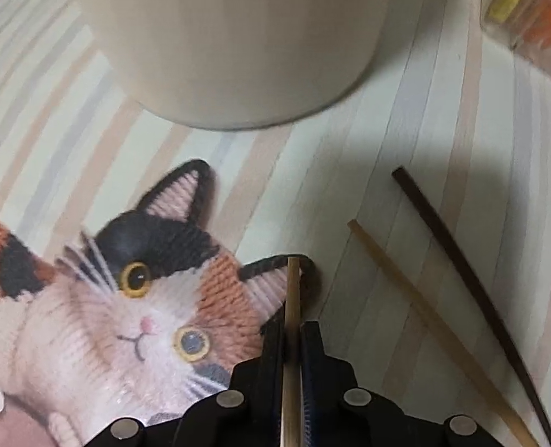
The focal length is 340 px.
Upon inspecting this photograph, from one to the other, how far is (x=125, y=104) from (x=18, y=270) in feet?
0.36

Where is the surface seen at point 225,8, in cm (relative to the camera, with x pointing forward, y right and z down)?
(9.1, -1.6, -6.8)

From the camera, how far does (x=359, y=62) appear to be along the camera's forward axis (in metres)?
0.15

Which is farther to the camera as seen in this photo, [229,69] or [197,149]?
[197,149]

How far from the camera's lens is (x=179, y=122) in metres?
0.16

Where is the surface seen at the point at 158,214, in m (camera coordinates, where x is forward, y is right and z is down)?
(0.154, -0.055, -0.005)

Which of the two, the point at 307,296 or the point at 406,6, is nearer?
the point at 307,296

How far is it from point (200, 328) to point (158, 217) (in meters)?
0.06

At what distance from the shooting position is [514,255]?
0.15m

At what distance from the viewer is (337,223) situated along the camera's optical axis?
0.499 ft

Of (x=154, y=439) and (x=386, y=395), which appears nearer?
(x=154, y=439)

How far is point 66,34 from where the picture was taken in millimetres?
193

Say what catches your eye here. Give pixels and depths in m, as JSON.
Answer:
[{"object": "striped cat-print mat", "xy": [397, 132], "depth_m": 0.165}, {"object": "light wooden chopstick", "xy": [292, 299], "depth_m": 0.134}, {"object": "dark chopstick", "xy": [486, 305], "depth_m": 0.139}]

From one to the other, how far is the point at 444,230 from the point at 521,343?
0.251ft

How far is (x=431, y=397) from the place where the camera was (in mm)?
130

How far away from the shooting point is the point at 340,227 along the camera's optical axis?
151 millimetres

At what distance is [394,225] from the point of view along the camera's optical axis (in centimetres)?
15.1

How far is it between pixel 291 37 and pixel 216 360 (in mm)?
132
